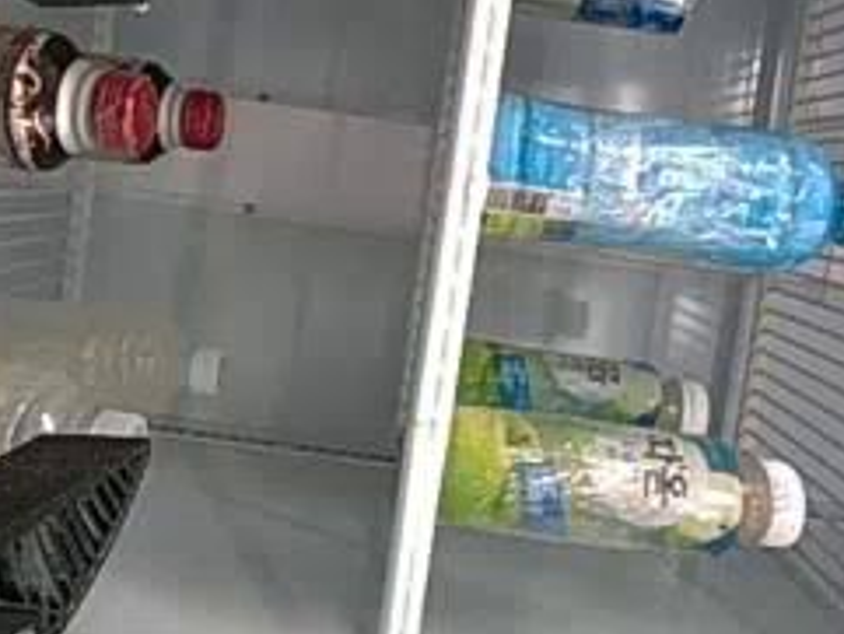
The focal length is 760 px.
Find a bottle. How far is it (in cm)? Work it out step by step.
Pixel: (712, 194)
Endpoints: (690, 260), (709, 125)
Apparent size = sqrt((709 - 690)**2 + (260 - 125)**2) = 136 px
Actual size ~ 6.1 cm
Depth = focal length * actual size / apparent size = 760 * 6.1 / 136 = 34.1 cm
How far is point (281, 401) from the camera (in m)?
0.640
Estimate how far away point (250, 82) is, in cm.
62.3
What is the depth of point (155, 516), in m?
0.504
